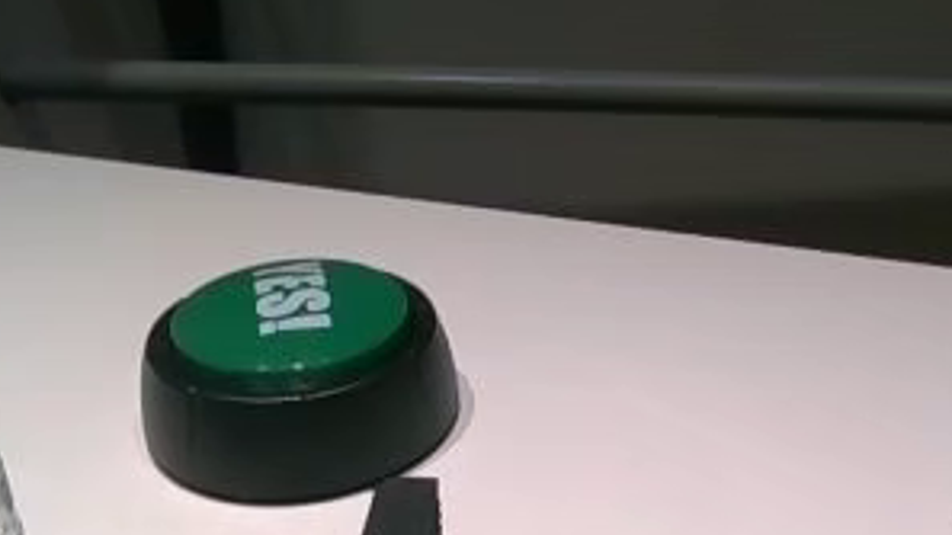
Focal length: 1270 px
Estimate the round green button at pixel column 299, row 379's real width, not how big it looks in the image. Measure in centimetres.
Something like 8.3 cm.
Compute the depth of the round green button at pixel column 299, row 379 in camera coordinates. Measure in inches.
The depth is 12.5 in.
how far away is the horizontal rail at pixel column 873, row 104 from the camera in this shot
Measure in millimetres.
Around 739 mm.
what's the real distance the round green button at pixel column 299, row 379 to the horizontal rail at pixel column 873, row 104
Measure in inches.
I'd say 19.8 in.
